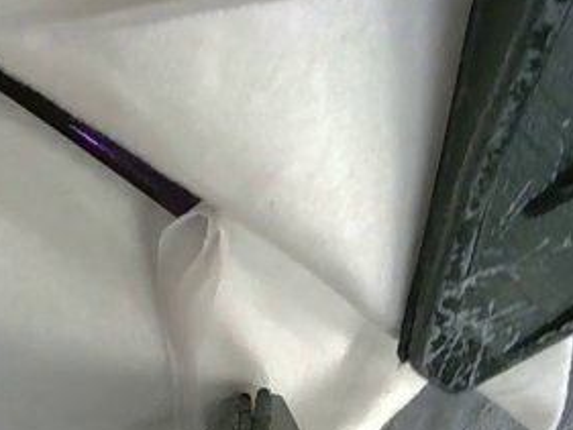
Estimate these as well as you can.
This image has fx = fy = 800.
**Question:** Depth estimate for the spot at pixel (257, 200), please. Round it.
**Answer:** Roughly 10 centimetres from the viewpoint.

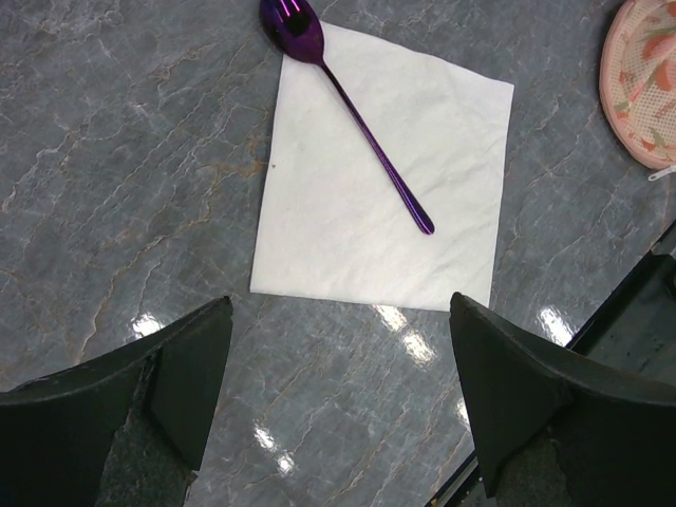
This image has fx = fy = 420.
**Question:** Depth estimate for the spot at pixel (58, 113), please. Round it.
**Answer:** Roughly 25 centimetres from the viewpoint.

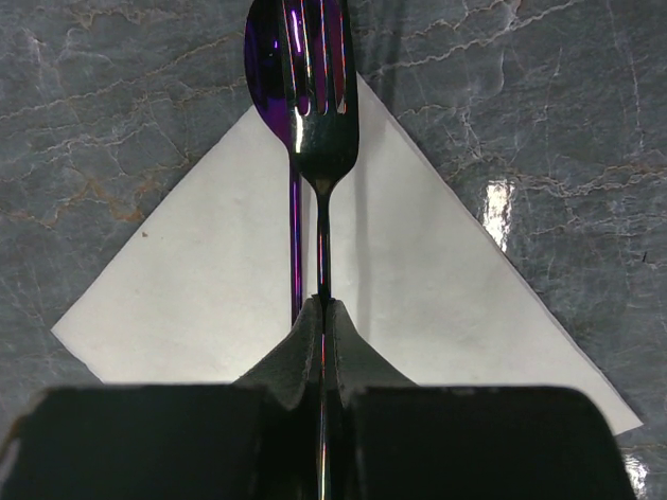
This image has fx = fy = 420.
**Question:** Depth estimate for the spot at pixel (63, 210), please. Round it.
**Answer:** Roughly 20 centimetres from the viewpoint.

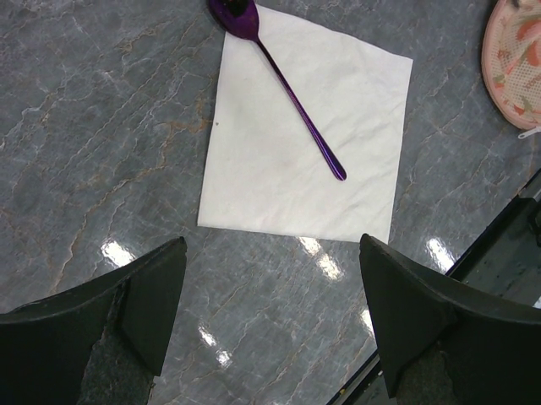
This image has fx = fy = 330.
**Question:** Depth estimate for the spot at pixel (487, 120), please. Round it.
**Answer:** Roughly 40 centimetres from the viewpoint.

